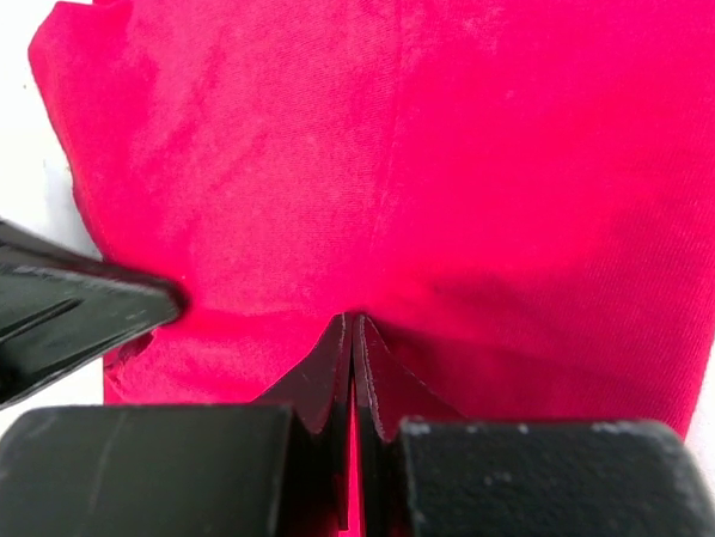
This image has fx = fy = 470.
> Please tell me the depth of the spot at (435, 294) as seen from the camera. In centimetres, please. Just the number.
13.2
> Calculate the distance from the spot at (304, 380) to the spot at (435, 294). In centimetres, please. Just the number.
5.4
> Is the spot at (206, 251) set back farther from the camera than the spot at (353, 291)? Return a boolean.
true
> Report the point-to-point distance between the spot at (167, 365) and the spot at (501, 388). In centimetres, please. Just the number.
13.8
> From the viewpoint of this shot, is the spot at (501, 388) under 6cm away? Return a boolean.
false
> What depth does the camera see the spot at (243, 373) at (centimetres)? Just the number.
17.6
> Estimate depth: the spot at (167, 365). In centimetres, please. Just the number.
19.8
